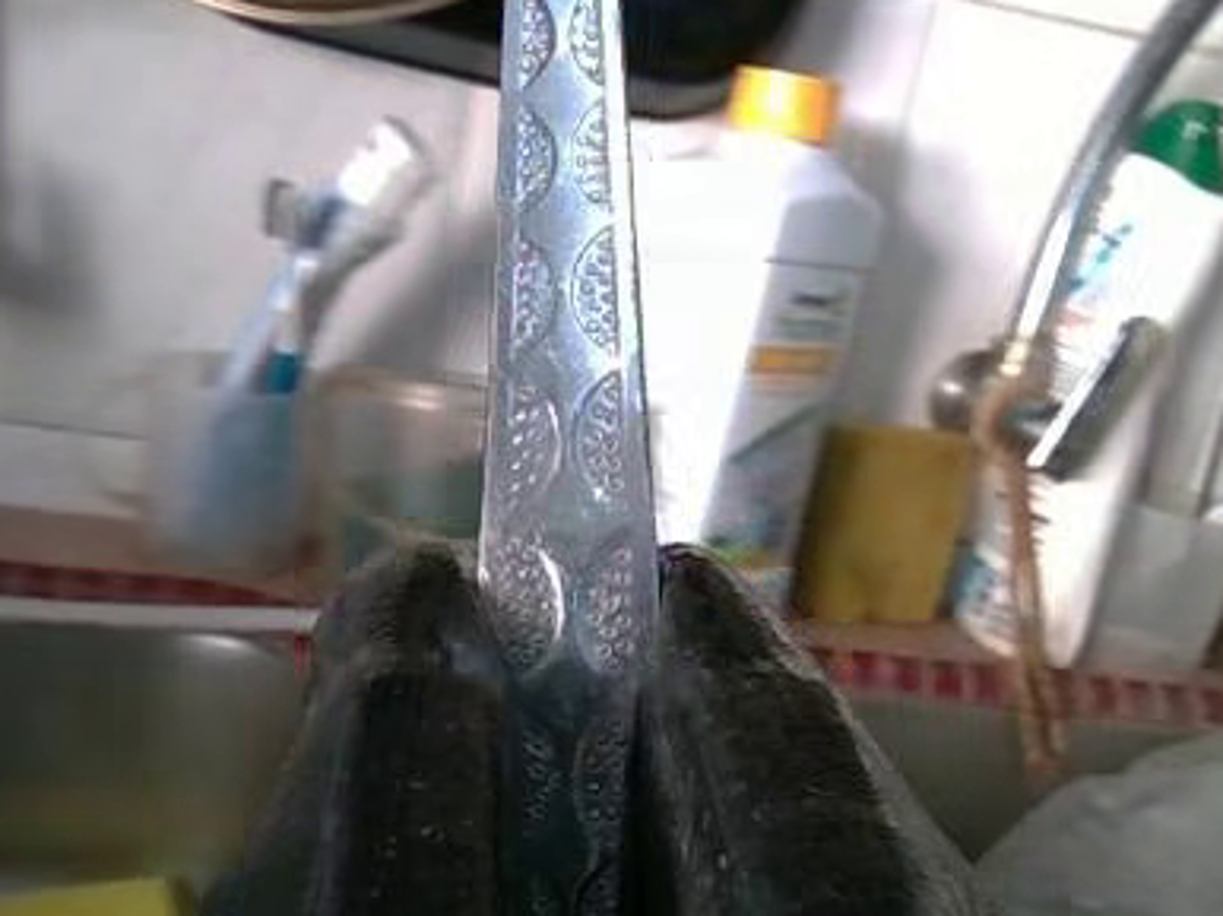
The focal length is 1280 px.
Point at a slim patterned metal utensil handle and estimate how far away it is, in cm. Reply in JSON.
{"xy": [568, 549], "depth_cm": 9.5}
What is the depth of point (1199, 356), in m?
0.598
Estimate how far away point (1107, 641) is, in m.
0.571
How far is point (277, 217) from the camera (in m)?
0.437
